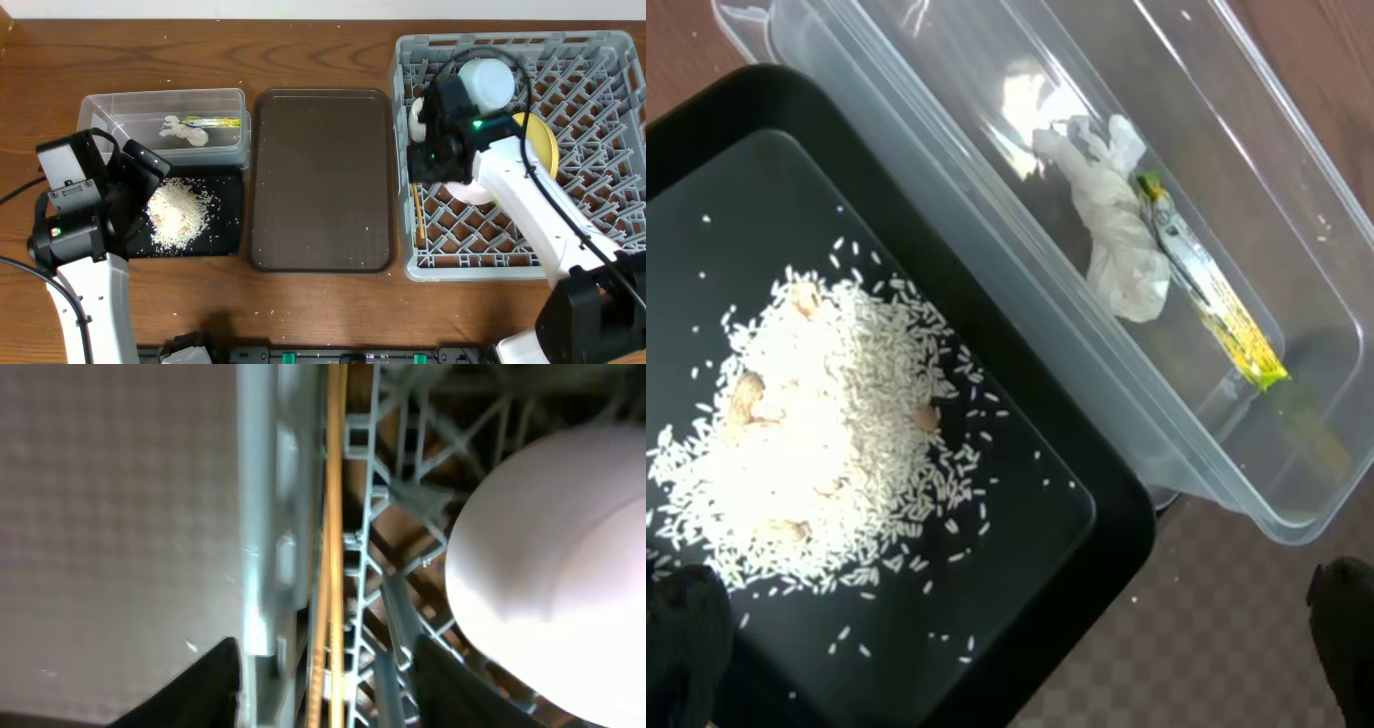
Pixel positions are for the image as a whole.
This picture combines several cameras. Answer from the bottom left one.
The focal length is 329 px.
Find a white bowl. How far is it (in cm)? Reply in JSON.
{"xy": [545, 567], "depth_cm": 10.4}
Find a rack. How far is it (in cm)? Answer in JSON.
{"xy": [267, 516], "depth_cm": 10.3}
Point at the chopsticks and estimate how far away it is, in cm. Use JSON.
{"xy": [333, 516], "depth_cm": 16.8}
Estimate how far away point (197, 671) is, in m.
0.071
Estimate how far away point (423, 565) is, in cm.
19.5
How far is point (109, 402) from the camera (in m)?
0.196
